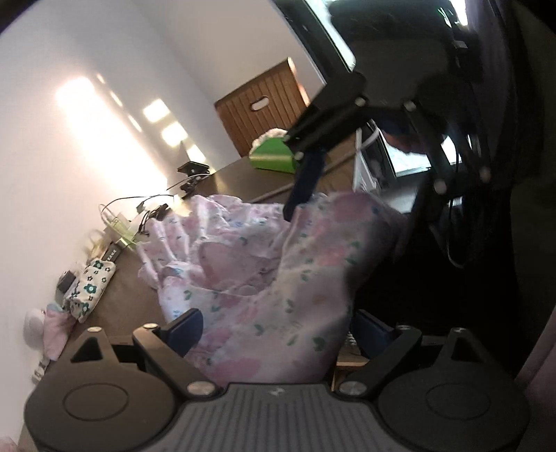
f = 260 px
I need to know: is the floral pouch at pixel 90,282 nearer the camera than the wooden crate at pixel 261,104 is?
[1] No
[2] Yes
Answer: 2
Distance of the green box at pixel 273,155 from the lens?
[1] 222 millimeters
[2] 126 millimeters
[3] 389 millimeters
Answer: 3
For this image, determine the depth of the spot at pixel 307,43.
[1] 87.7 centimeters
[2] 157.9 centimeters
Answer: 1
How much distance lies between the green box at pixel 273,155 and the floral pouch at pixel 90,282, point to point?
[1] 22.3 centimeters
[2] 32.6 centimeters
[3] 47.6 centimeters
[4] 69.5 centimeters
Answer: 3
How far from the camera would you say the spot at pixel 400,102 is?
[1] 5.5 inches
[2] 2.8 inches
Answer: 1
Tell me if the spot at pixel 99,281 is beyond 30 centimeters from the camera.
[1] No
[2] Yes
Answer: 2
